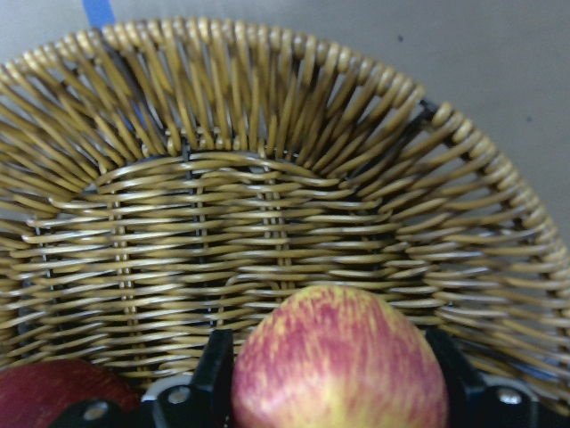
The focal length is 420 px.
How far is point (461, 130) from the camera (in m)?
0.164
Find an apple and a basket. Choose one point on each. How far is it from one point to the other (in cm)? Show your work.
Apple: at (335, 360), depth ~ 11.0 cm
Basket: at (200, 169), depth ~ 19.0 cm
Difference in the image plane ~ 7.9 cm
Depth difference = 19.0 - 11.0 = 8.0 cm
Total distance = sqrt(difference in the image plane**2 + depth difference**2) = sqrt(7.9**2 + 8.0**2) = 11.2 cm
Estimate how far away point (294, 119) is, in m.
0.182
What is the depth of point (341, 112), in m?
0.177
